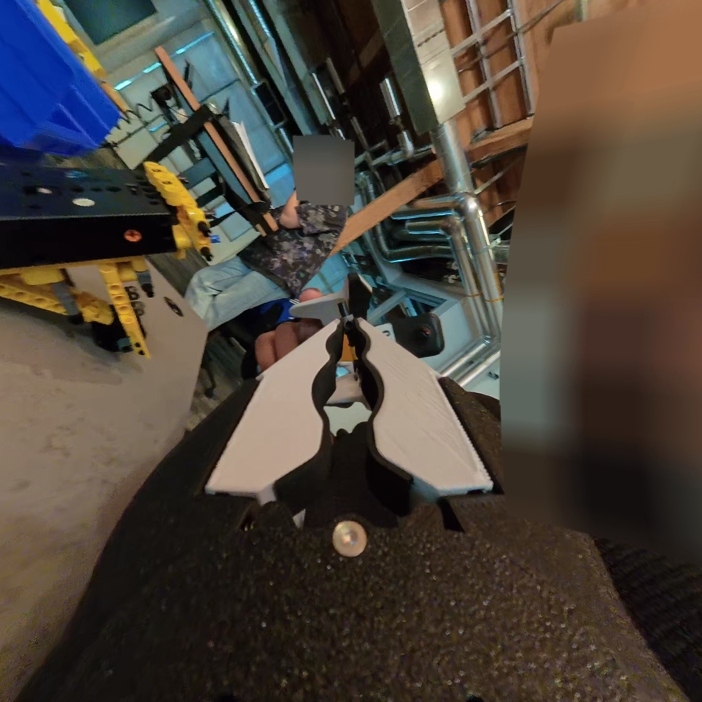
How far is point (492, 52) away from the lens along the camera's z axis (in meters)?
2.352

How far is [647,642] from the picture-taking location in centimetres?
16.9

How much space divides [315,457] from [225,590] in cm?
2.9

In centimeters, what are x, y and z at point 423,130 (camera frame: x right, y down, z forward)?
(57.5, -175.8, 234.7)

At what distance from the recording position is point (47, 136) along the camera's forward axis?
0.258m

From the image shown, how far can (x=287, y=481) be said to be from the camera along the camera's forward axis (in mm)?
66

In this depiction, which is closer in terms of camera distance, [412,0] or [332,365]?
[332,365]

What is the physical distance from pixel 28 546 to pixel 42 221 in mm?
136

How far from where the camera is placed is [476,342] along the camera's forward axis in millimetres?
3290

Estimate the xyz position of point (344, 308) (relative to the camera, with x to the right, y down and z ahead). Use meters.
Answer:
(-0.004, -0.029, 0.203)

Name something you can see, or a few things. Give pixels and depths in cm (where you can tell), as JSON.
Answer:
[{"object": "worktop", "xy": [76, 418], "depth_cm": 15.8}, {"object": "thin dark pin", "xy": [346, 317]}, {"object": "blue bin", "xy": [45, 76], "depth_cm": 22.6}, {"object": "seated person", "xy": [273, 258], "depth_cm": 171.7}]

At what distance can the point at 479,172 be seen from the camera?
2.901 meters

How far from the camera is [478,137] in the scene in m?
2.766

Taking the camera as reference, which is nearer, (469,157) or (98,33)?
(469,157)

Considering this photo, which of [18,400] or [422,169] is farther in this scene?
[422,169]

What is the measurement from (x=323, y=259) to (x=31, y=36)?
1685 mm

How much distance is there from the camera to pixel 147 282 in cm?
19.1

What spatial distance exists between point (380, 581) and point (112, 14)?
21.229ft
